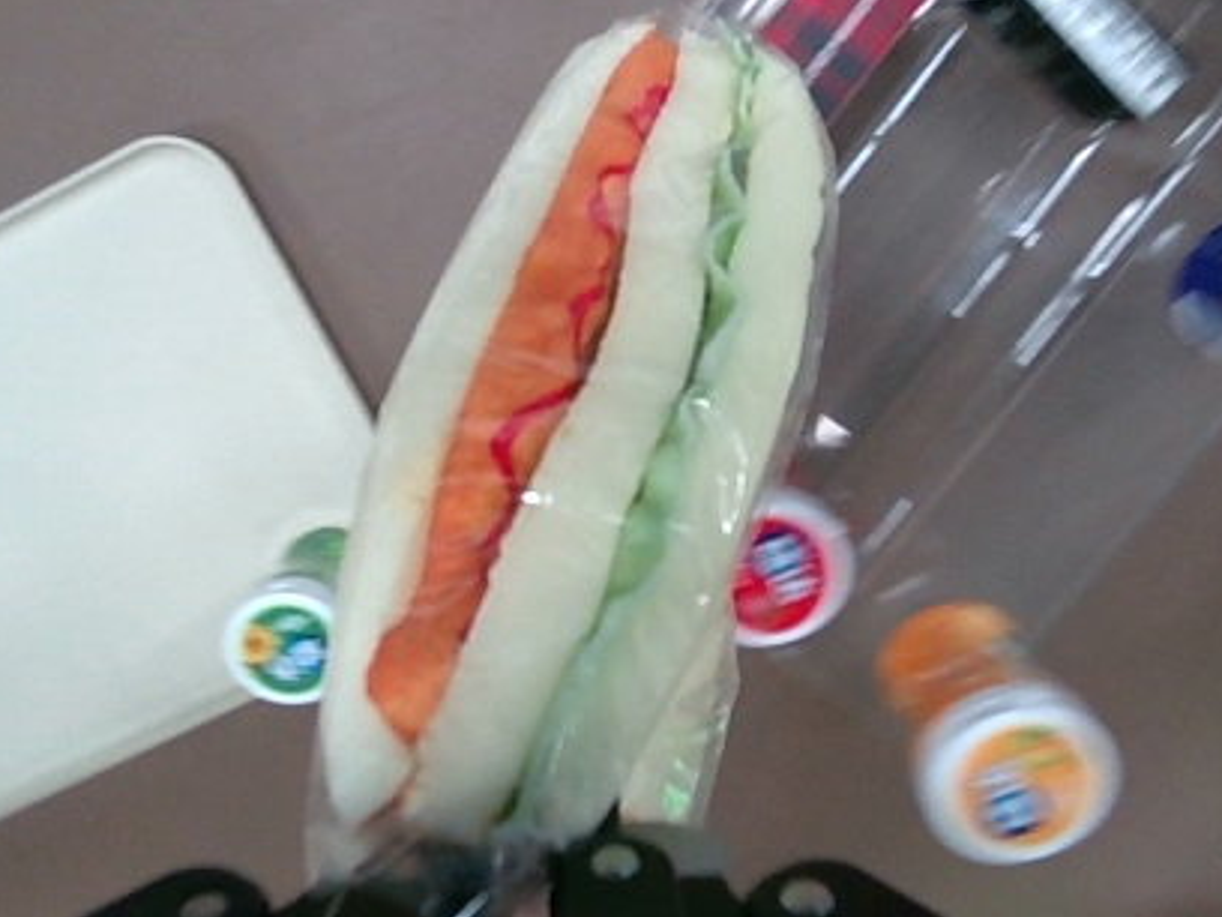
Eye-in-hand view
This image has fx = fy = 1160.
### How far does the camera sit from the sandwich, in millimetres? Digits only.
140

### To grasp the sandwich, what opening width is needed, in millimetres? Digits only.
50

